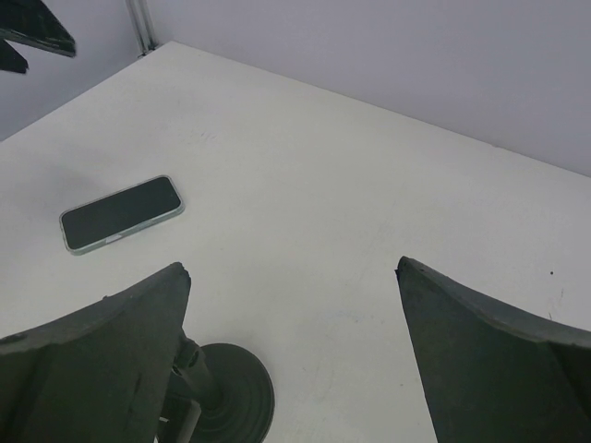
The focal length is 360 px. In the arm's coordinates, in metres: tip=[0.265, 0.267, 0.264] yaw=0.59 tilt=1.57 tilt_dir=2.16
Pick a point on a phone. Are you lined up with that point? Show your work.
Phone: at (120, 213)
Where the gripper would land, going straight down: (288, 411)
Offset right in the picture ≈ -0.225 m
Offset up in the picture ≈ 0.232 m
Picture right, in the arm's axes = (cos(yaw), sin(yaw)) = (cos(0.59), sin(0.59)) = (0.831, 0.556)
Picture up, in the arm's axes = (-sin(yaw), cos(yaw)) = (-0.556, 0.831)
Move = offset right × picture right + offset up × picture up = -0.225 × (0.831, 0.556) + 0.232 × (-0.556, 0.831) = (-0.316, 0.068) m
Target = tip + move = (0.265, 0.267) + (-0.316, 0.068) = (-0.051, 0.335) m
Length of the move = √((-0.316)² + 0.068²) = 0.323 m
Lined up (within 0.02 m)? 0.323 ≥ 0.02, so no
